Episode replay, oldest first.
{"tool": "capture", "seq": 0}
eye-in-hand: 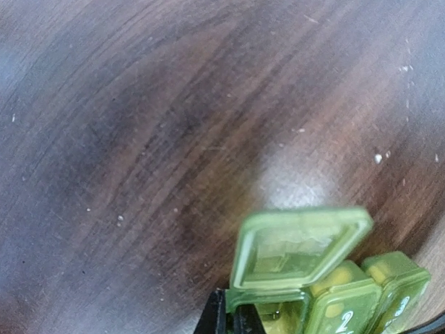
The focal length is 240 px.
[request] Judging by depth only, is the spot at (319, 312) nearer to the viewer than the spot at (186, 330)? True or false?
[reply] True.
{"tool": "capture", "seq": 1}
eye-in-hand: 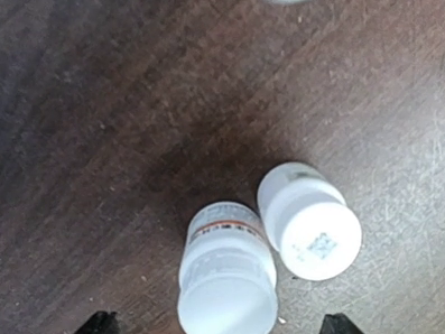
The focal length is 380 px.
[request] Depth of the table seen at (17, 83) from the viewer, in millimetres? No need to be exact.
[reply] Estimated at 146 millimetres.
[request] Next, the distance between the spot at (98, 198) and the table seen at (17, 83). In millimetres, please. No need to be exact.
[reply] Around 63 millimetres.
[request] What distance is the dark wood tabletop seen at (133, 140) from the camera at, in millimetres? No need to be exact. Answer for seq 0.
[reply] I'd say 87 millimetres.
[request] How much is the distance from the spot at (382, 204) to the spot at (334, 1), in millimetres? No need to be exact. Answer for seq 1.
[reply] I get 90 millimetres.
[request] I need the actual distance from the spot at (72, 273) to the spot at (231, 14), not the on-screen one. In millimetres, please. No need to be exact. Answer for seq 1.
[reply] Close to 136 millimetres.
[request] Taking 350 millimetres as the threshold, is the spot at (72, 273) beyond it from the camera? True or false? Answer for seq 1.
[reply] False.
